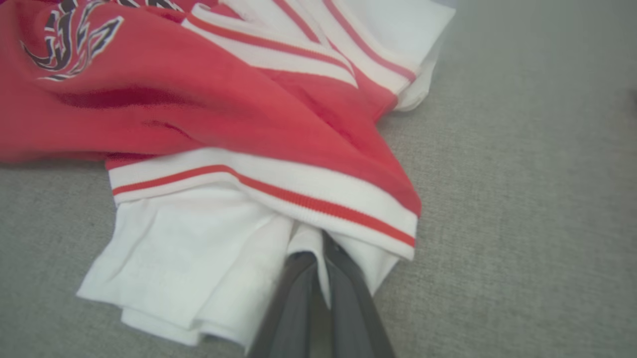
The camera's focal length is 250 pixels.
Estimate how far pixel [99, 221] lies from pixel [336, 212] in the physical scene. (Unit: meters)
0.121m
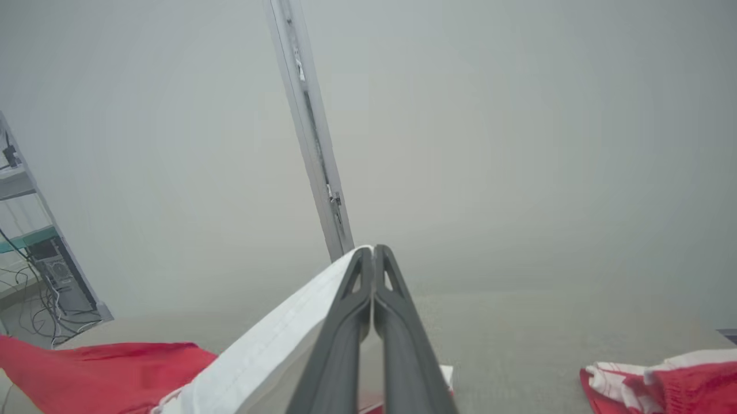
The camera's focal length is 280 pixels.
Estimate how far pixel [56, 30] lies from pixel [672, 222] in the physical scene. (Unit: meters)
1.532m
